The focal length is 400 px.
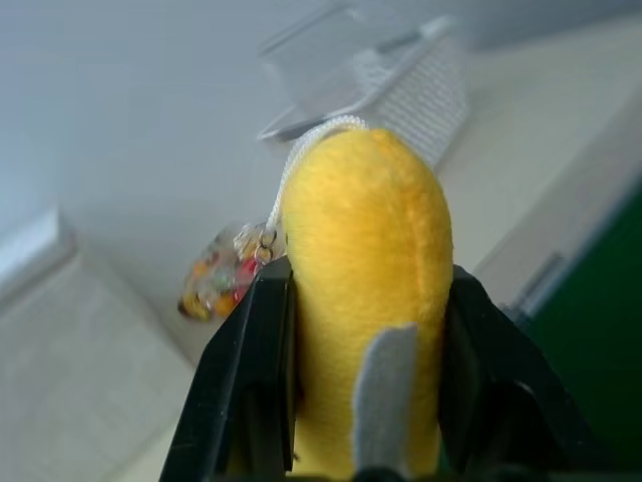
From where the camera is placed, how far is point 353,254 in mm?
66

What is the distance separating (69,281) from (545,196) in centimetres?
38.3

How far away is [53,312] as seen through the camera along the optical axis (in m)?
0.286

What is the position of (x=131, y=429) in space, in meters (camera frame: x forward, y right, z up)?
(0.328, -0.157, -0.157)

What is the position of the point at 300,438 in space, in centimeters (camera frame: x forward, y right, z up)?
(7.8, -0.4, -3.9)

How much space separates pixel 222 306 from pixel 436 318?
39.9 centimetres

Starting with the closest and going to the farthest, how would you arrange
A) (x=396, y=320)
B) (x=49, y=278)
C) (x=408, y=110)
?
(x=396, y=320), (x=49, y=278), (x=408, y=110)

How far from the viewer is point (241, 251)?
44.4 cm

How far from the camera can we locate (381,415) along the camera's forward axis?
0.069m

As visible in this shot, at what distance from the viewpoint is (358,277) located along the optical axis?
6.6cm

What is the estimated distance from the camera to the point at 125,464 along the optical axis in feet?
1.084

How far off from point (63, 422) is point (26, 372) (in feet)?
0.165

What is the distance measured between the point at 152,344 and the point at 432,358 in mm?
308

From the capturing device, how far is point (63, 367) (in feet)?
0.968

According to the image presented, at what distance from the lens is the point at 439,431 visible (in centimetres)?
7.3

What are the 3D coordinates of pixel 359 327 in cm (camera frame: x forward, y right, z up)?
(6.6, 0.7, -1.4)

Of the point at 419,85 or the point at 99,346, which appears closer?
the point at 99,346

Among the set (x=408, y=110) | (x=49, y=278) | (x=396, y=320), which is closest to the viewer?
(x=396, y=320)

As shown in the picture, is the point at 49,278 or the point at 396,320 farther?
the point at 49,278

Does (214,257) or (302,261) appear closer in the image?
(302,261)

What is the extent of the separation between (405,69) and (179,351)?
34.7 cm

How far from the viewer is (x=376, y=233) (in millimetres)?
65
